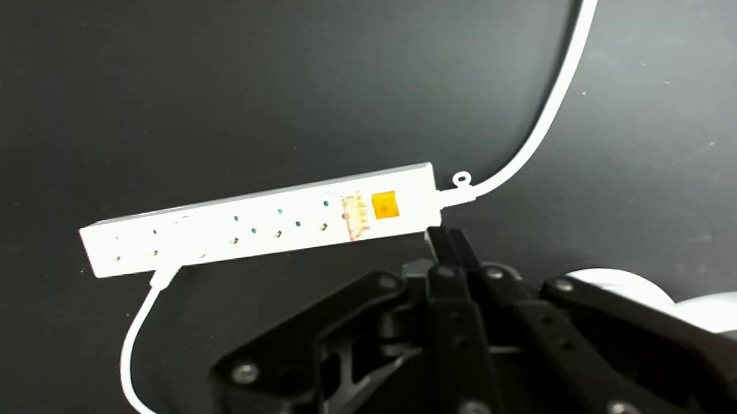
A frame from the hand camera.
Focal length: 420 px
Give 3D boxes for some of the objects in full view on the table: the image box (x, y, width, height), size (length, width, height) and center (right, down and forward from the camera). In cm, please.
1. white power strip: [79, 163, 362, 115]; [33.0, 5.5, 4.1]; [-10.4, 1.5, 37.7] cm

